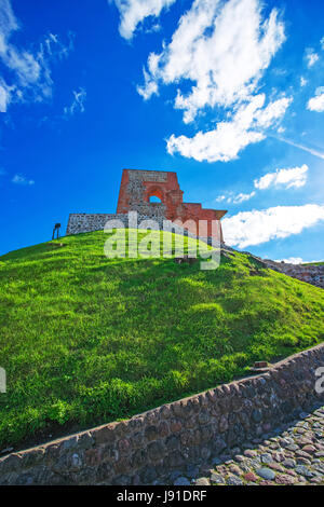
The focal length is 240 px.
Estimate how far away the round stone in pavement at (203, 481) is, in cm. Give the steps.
Edge pixels: (194, 481), (209, 481)
Actual span ≈ 24.0 cm
Span in the image = 209 - 194 = 15 px
Distance = focal length · actual span / span in the image = 240 · 24.0 / 15 = 384.0 cm
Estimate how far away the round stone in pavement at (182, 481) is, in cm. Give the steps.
Edge pixels: (174, 481), (190, 481)
Actual span ≈ 25.5 cm
Span in the image = 190 - 174 = 16 px
Distance = focal length · actual span / span in the image = 240 · 25.5 / 16 = 382.5 cm
